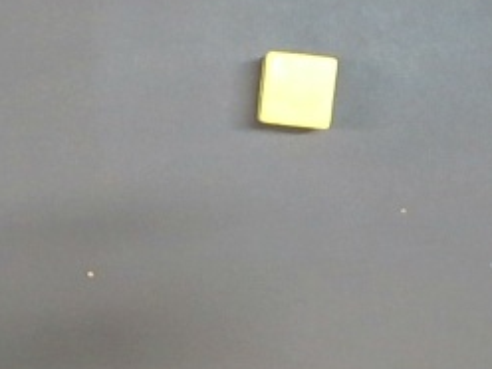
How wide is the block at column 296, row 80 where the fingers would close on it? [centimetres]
5.2 centimetres.

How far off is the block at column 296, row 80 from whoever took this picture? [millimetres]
531 millimetres.

